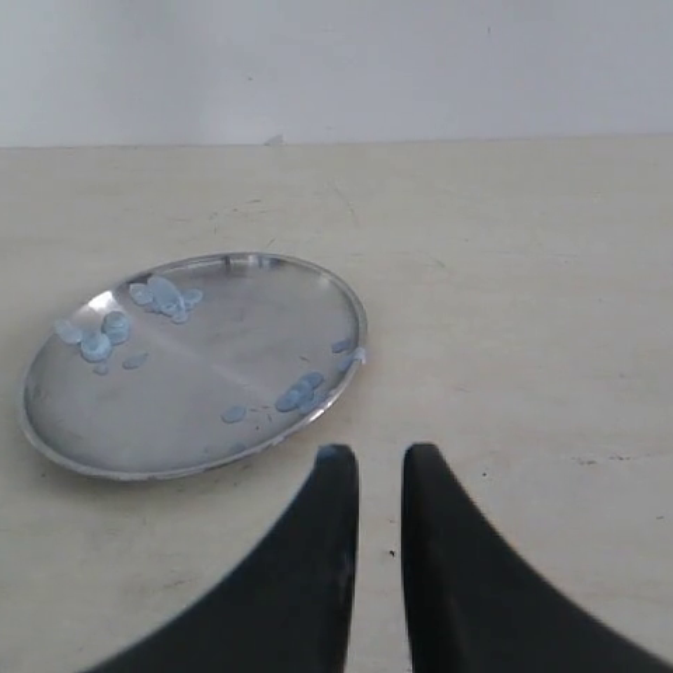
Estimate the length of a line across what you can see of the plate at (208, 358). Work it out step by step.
Physical size ≈ 19.1 cm
Edges: (20, 417), (365, 313)
Size in the image = √((365 - 20)² + (417 - 313)²) = 360 px
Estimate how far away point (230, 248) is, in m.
0.52
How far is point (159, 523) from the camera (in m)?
0.31
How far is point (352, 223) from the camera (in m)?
0.54
